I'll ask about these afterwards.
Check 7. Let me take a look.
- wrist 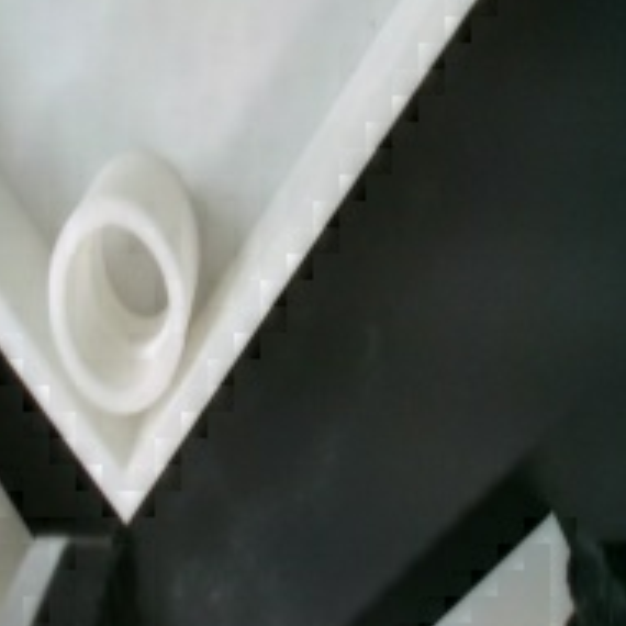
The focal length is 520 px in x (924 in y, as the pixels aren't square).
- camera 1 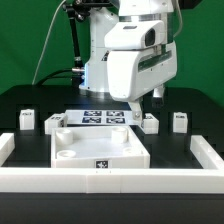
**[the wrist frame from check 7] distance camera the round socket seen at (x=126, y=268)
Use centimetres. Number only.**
15.1

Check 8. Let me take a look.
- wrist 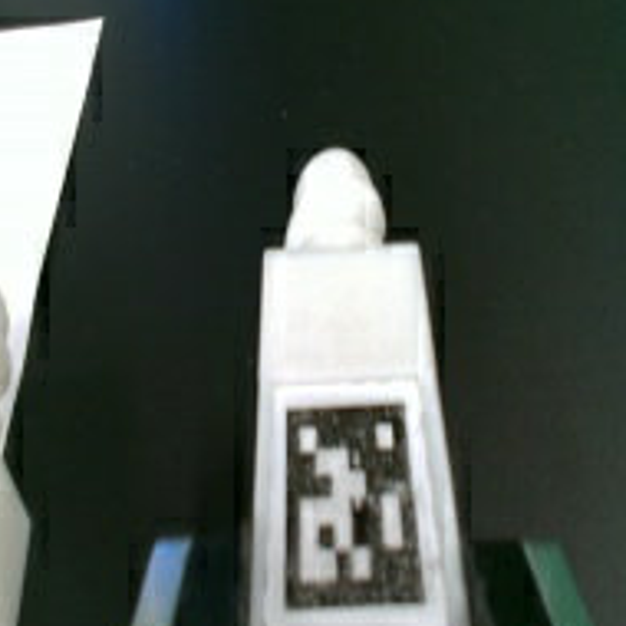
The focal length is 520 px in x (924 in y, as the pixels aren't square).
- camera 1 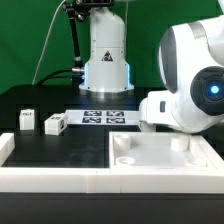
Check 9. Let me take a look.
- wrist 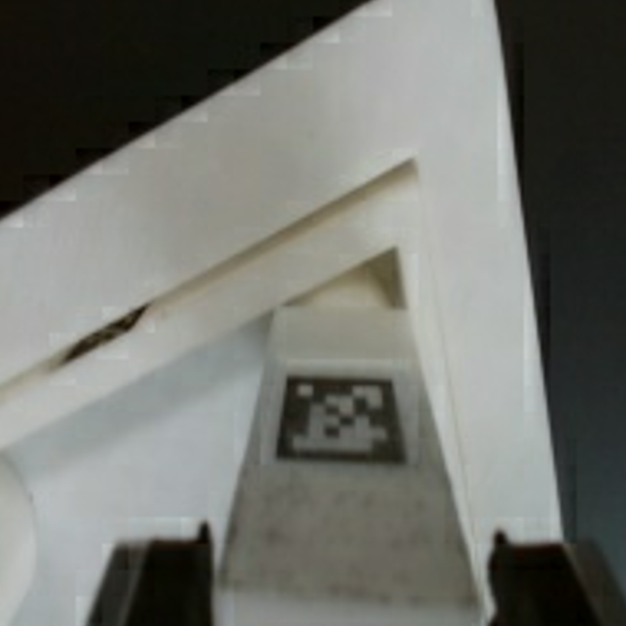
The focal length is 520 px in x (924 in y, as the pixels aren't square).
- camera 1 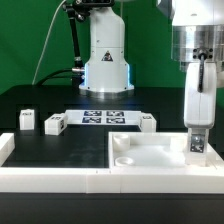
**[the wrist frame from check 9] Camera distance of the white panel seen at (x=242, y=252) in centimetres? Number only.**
11.5

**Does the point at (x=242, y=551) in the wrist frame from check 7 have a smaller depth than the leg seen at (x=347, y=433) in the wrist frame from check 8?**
Nope.

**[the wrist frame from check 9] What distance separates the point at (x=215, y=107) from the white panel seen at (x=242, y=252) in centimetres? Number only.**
1.8

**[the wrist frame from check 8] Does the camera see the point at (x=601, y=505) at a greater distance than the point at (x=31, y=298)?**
Nope.

